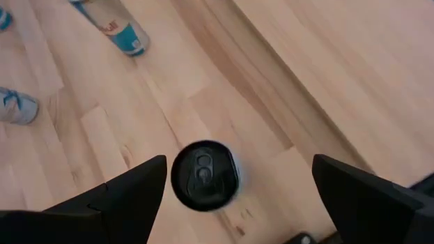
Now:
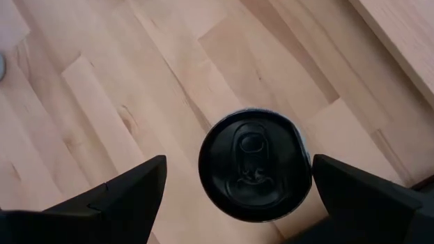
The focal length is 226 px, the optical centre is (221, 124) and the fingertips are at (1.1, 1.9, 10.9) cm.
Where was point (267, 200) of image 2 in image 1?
[212, 198]
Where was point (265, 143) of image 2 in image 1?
[212, 159]
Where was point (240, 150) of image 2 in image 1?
[197, 166]
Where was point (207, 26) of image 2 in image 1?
[195, 89]
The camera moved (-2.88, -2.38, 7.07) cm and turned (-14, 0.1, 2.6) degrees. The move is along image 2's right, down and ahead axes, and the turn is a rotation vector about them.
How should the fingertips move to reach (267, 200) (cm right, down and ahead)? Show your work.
Match in image 1: (212, 198)
Lens distortion: small
Without the rotation = (212, 198) rotated by (14, -0.1, -2.6) degrees = (214, 141)
Parallax in y = 141 - 200 = -59 px
Pixels from centre = 141 - 124 = 17 px
Depth = (focal length * move down - pixels from centre * move ahead) / parallax = (226 * (-2.38) - 17 * 7.07) / (-59) = (-537.88 - 120.19) / (-59) = -658.07 / (-59) = 11.2 cm
Right of the camera = (x - centre x) * depth / focal length = (267 - 221) * 11.2 / 226 = 2.3 cm
Down from the camera = (y - centre y) * depth / focal length = (200 - 124) * 11.2 / 226 = 3.8 cm
Offset = (right, down, depth) - fingertips = (2.3, 3.8, 11.2) - (1.1, 1.9, 10.9) = (1.2, 1.9, 0.3) cm
If I closed now, would that point be between the fingertips? no
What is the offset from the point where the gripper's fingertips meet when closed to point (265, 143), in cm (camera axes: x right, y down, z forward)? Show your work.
Match in image 1: (212, 159)
Lens distortion: small
Without the rotation = (212, 159) rotated by (14, -0.1, -2.6) degrees = (212, 104)
Parallax in x = 212 - 265 = -53 px
Pixels from centre = 212 - 221 = -9 px
Depth = (focal length * move right - pixels from centre * move ahead) / parallax = (226 * (-2.88) - (-9) * 7.07) / (-53) = (-650.88 - (-63.63)) / (-53) = -587.25 / (-53) = 11.1 cm
Right of the camera = (x - centre x) * depth / focal length = (265 - 221) * 11.1 / 226 = 2.2 cm
Down from the camera = (y - centre y) * depth / focal length = (143 - 124) * 11.1 / 226 = 0.9 cm
Offset = (right, down, depth) - fingertips = (2.2, 0.9, 11.1) - (1.1, 1.9, 10.9) = (1.1, -1.0, 0.2) cm
If I closed now, would that point be between the fingertips? yes
